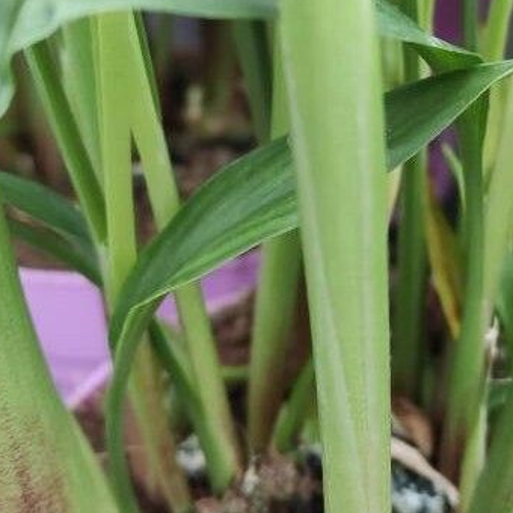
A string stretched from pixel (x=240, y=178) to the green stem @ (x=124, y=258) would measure 5.9 cm.
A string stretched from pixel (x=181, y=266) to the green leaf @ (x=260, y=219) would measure 2.5 cm.
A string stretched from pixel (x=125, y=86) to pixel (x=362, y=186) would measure 9.2 cm.
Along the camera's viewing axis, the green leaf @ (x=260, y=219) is 38.0 cm out.
